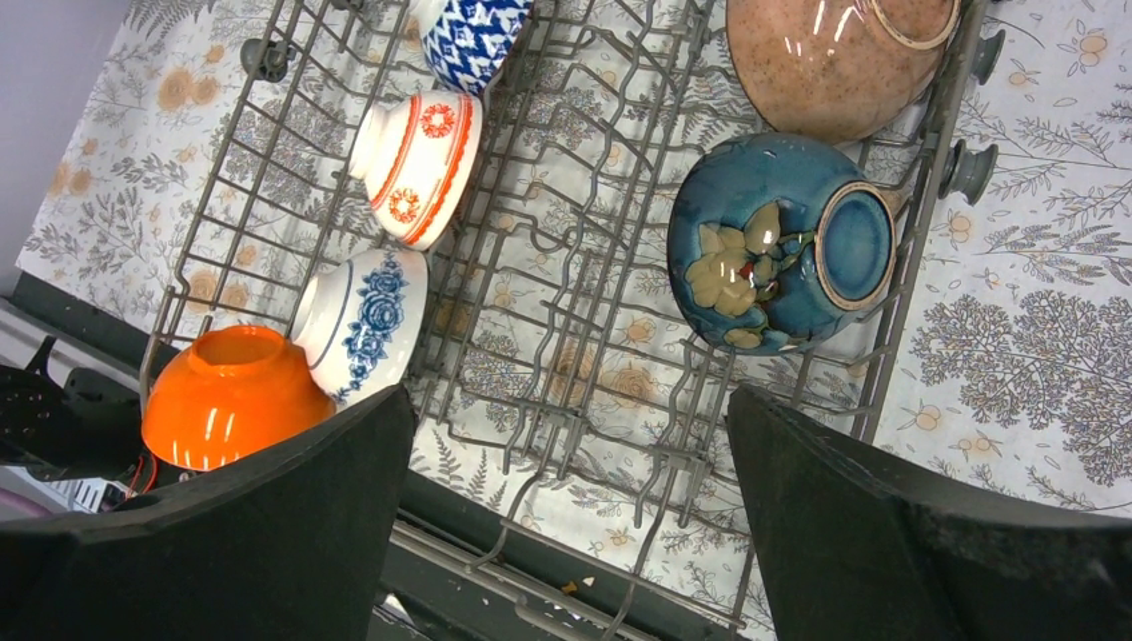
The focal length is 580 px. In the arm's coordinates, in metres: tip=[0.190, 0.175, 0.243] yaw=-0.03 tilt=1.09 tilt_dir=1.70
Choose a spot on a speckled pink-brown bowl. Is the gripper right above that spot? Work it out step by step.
Speckled pink-brown bowl: at (834, 59)
Going straight down, the gripper lands at: (683, 422)
Gap right in the image ~ 0.094 m
Gap up in the image ~ 0.174 m
Image right, in the arm's axes = (cos(yaw), sin(yaw)) = (cos(-0.03), sin(-0.03)) = (1.000, -0.030)
Image up, in the arm's axes = (-sin(yaw), cos(yaw)) = (0.030, 1.000)
Move = gap right * image right + gap up * image up = 0.094 * (1.000, -0.030) + 0.174 * (0.030, 1.000) = (0.099, 0.171) m
Target = tip + move = (0.190, 0.175) + (0.099, 0.171) = (0.289, 0.346) m
Length of the move = sqrt(0.099**2 + 0.171**2) = 0.198 m
Lined up (within 0.02 m)? 0.198 >= 0.02, so no
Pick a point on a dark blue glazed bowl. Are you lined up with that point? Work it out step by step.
Dark blue glazed bowl: at (780, 226)
Going straight down, the gripper lands at: (683, 422)
Gap right in the image ~ 0.061 m
Gap up in the image ~ 0.084 m
Image right, in the arm's axes = (cos(yaw), sin(yaw)) = (cos(-0.03), sin(-0.03)) = (1.000, -0.030)
Image up, in the arm's axes = (-sin(yaw), cos(yaw)) = (0.030, 1.000)
Move = gap right * image right + gap up * image up = 0.061 * (1.000, -0.030) + 0.084 * (0.030, 1.000) = (0.064, 0.082) m
Target = tip + move = (0.190, 0.175) + (0.064, 0.082) = (0.254, 0.257) m
Length of the move = sqrt(0.064**2 + 0.082**2) = 0.104 m
Lined up (within 0.02 m)? 0.104 >= 0.02, so no
